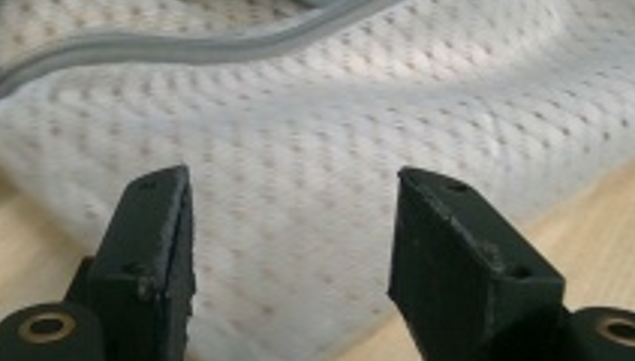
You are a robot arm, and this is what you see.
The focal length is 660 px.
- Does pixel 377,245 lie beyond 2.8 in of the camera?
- yes
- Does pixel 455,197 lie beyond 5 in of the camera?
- no
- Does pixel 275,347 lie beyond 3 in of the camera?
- yes
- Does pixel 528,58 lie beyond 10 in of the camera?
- no
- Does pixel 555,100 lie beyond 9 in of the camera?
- no
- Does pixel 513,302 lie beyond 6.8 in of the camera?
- no
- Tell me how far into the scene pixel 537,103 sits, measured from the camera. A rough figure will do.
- 7 in
